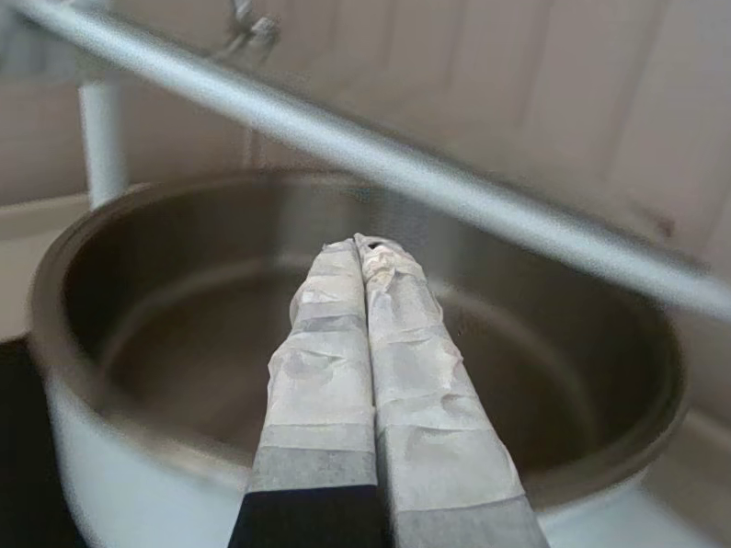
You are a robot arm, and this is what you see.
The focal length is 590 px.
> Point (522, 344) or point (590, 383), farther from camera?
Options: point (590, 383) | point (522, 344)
point (522, 344)
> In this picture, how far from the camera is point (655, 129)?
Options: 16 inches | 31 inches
16 inches
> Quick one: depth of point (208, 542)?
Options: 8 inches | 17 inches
8 inches
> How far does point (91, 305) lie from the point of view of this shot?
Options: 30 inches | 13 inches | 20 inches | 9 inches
13 inches
